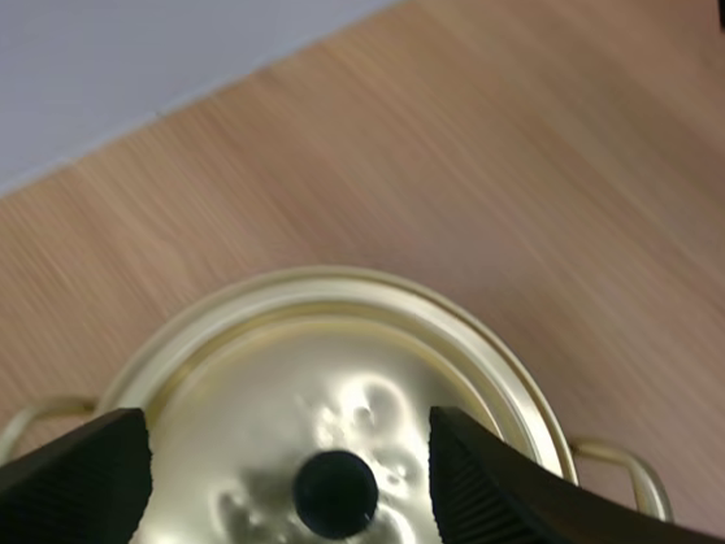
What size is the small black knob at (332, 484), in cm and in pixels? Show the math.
Real size ≈ 2.7 cm
Edges: (322, 454), (349, 535)
Size in pixels = sqrt((349 - 322)^2 + (535 - 454)^2) = 85 px
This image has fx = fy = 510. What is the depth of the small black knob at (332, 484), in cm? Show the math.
Depth = focal length * real size / size in pixels = 510 * 2.7 / 85 = 16.2 cm
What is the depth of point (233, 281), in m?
0.274
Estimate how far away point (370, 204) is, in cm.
29.7
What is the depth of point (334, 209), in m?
0.294
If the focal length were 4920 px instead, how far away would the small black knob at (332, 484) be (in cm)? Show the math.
Depth = focal length * real size / size in pixels = 4920 * 2.7 / 85 = 156.3 cm
